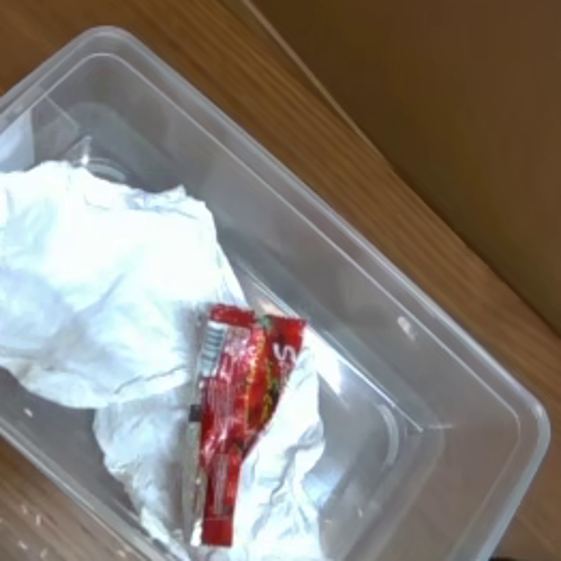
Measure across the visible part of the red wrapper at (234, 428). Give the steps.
Physical size ≈ 13.2 cm
Edge pixels: (212, 544), (257, 315)
Size in pixels = √((257 − 212)² + (544 − 315)²) = 233 px
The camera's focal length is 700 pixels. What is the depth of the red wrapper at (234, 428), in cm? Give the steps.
Distance = focal length × physical size / size in pixels = 700 × 13.2 / 233 = 39.7 cm
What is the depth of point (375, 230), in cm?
48.0
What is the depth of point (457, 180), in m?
0.466
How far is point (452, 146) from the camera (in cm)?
44.7
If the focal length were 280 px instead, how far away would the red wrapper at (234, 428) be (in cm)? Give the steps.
Distance = focal length × physical size / size in pixels = 280 × 13.2 / 233 = 15.9 cm
